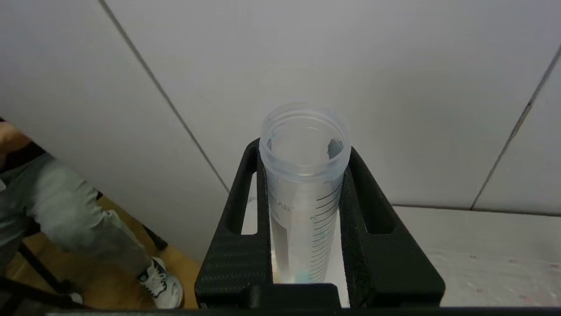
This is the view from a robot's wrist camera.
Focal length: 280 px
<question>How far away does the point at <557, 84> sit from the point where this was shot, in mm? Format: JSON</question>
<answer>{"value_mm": 260}</answer>
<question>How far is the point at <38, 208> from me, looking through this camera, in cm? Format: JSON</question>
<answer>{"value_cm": 90.1}</answer>
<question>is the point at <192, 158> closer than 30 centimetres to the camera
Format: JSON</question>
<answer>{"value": false}</answer>
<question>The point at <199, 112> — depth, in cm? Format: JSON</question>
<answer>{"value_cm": 40.5}</answer>
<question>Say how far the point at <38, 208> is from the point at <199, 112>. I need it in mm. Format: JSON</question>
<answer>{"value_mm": 857}</answer>
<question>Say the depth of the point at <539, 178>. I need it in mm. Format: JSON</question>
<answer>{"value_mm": 357}</answer>
